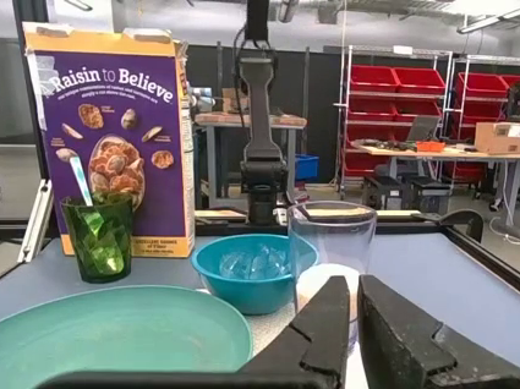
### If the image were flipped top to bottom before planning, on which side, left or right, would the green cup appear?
left

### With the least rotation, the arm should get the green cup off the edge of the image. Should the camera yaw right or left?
right

